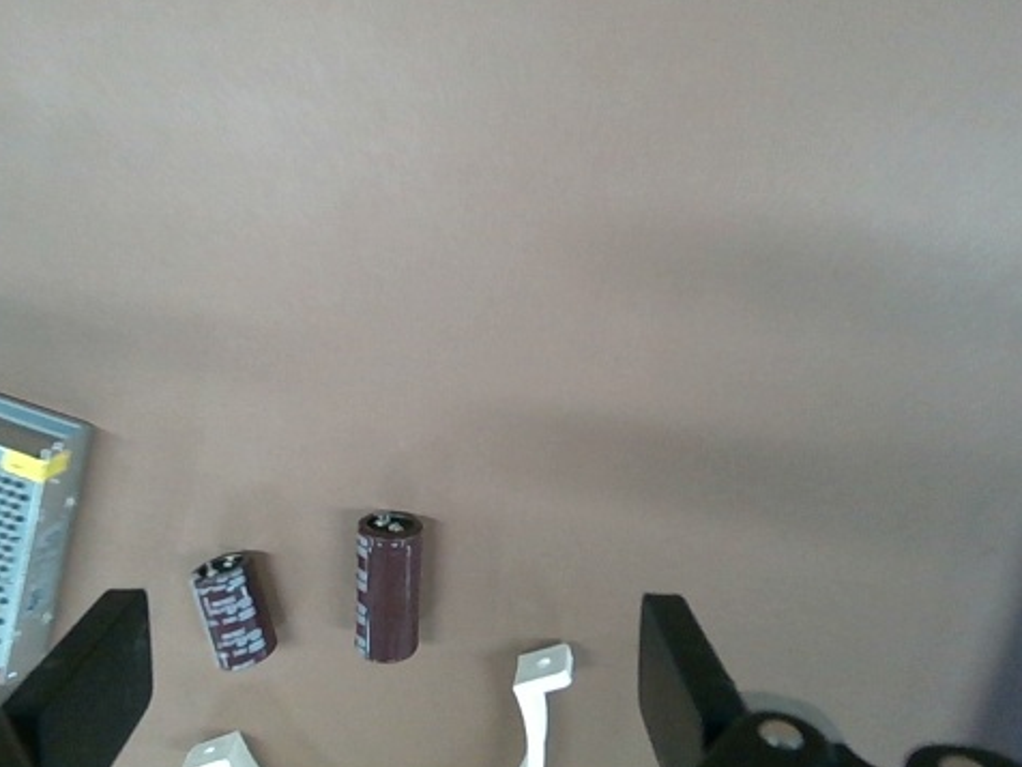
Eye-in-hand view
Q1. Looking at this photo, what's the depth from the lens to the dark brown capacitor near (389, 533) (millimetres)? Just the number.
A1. 373

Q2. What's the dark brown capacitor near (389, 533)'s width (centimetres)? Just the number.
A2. 2.8

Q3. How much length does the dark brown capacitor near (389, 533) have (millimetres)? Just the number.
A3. 67

